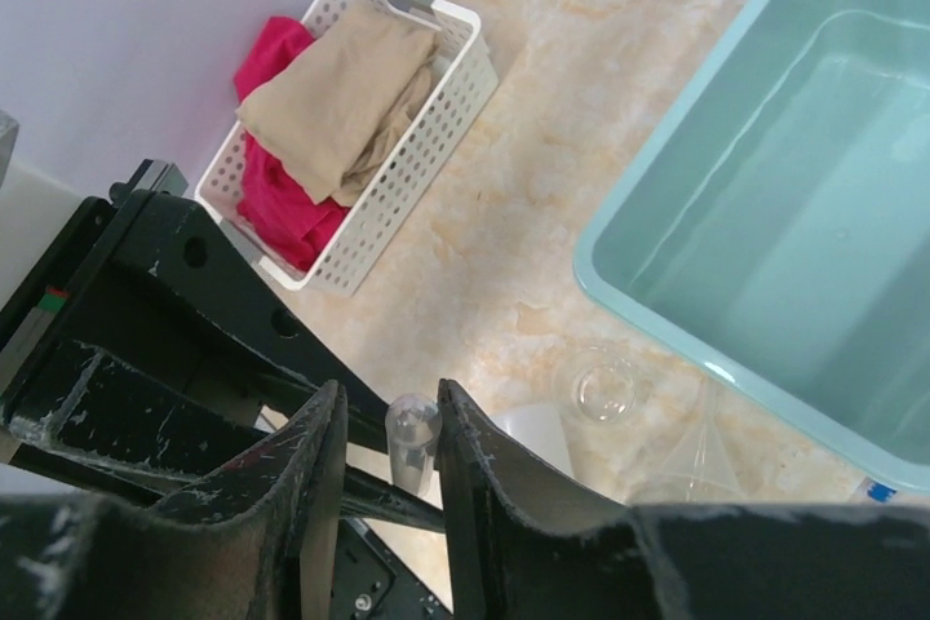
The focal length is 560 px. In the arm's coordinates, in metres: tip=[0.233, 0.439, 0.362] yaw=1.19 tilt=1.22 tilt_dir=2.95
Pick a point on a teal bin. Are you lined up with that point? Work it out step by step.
Teal bin: pixel (766, 251)
Where the gripper would land, going straight down: (598, 457)
Error right in the picture ≈ 0.137 m
Error up in the picture ≈ 0.144 m
Picture right, in the arm's axes = (cos(yaw), sin(yaw)) = (cos(1.19), sin(1.19)) = (0.372, 0.928)
Picture up, in the arm's axes = (-sin(yaw), cos(yaw)) = (-0.928, 0.372)
Move = error right * picture right + error up * picture up = 0.137 * (0.372, 0.928) + 0.144 * (-0.928, 0.372) = (-0.083, 0.181) m
New position = tip + move = (0.233, 0.439) + (-0.083, 0.181) = (0.150, 0.620) m
Length of the move = sqrt((-0.083)^2 + 0.181^2) = 0.199 m
Lined up (within 0.02 m)? 0.199 >= 0.02, so no
